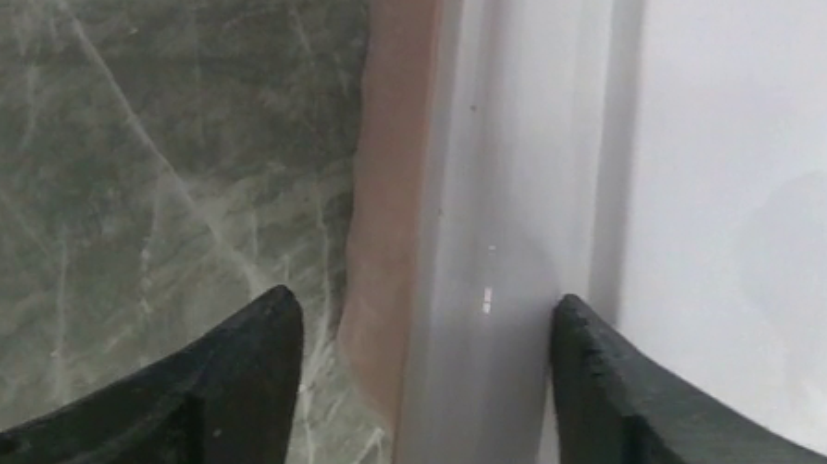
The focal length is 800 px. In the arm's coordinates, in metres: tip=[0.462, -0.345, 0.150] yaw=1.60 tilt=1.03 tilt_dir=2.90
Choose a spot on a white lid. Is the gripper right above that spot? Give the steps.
White lid: at (641, 156)
Going straight down, the gripper lands at: (424, 305)
Offset right in the picture ≈ 0.034 m
Offset up in the picture ≈ 0.028 m
Picture right, in the arm's axes = (cos(yaw), sin(yaw)) = (cos(1.60), sin(1.60)) = (-0.029, 1.000)
Picture up, in the arm's axes = (-sin(yaw), cos(yaw)) = (-1.000, -0.029)
Move = offset right * picture right + offset up * picture up = 0.034 * (-0.029, 1.000) + 0.028 * (-1.000, -0.029) = (-0.029, 0.033) m
Goal = tip + move = (0.462, -0.345) + (-0.029, 0.033) = (0.433, -0.312) m
Length of the move = sqrt((-0.029)^2 + 0.033^2) = 0.044 m
Lined up (within 0.02 m)? 0.044 >= 0.02, so no
